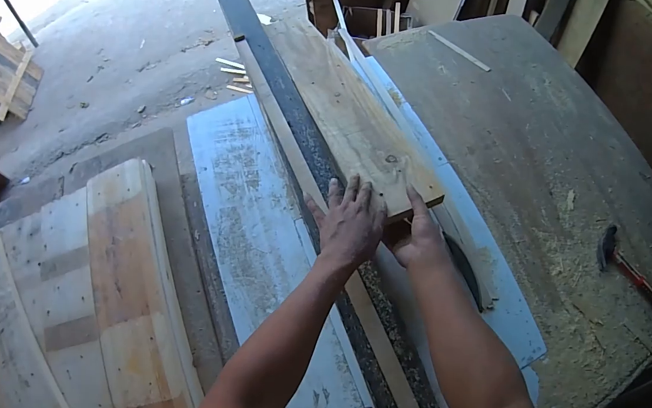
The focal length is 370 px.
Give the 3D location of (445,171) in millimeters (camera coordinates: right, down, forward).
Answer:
(241, -65, 709)

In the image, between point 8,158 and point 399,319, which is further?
point 8,158

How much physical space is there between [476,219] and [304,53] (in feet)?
1.919

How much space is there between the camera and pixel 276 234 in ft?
2.185

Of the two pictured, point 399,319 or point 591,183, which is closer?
point 399,319

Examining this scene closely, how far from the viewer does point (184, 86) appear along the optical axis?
6.597ft

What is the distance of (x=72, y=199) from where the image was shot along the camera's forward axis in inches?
24.39

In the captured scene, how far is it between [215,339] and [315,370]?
177mm

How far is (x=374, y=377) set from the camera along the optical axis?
1.706ft

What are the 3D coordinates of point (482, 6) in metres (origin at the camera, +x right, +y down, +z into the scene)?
(0.807, -0.971, 1.524)

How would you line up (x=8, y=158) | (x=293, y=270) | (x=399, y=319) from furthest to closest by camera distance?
(x=8, y=158), (x=293, y=270), (x=399, y=319)

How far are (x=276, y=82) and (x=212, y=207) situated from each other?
0.337 metres

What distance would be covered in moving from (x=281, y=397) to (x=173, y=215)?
17.78 inches

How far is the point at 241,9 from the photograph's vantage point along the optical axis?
1011 millimetres

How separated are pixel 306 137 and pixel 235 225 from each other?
23.0 cm

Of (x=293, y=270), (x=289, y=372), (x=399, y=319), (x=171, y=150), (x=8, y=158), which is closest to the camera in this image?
(x=289, y=372)

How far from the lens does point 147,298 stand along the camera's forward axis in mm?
518

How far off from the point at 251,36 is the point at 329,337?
79.0 cm

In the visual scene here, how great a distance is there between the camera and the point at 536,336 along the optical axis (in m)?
0.543

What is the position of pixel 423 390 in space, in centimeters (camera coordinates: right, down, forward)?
(15.7, 28.8, 50.3)

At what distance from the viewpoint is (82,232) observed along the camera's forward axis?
57.7cm

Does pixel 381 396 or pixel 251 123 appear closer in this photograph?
pixel 381 396

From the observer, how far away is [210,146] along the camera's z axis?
2.525 feet
